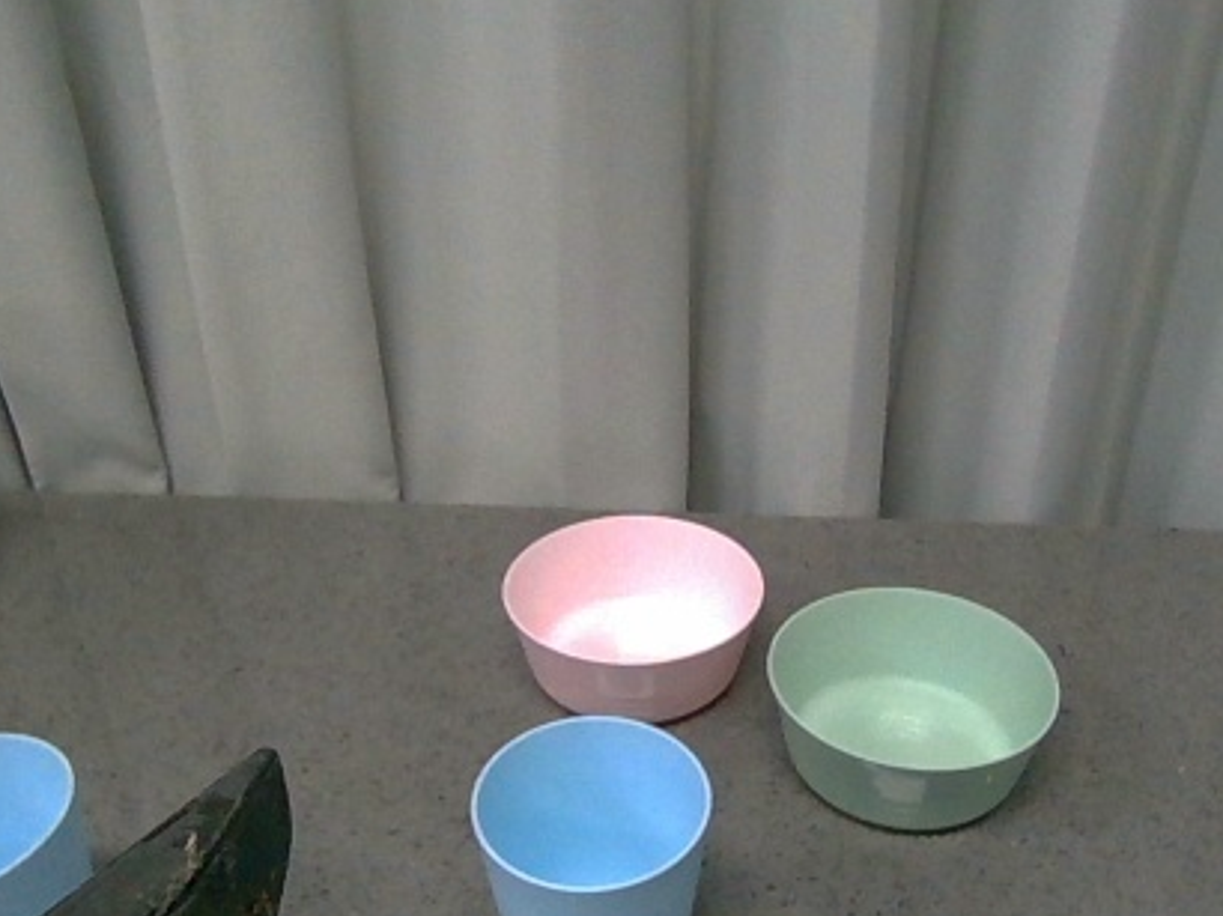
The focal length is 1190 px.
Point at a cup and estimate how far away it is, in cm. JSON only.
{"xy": [589, 807], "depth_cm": 42.7}
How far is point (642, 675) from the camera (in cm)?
50.8
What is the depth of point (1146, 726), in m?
0.537
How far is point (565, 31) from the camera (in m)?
0.550
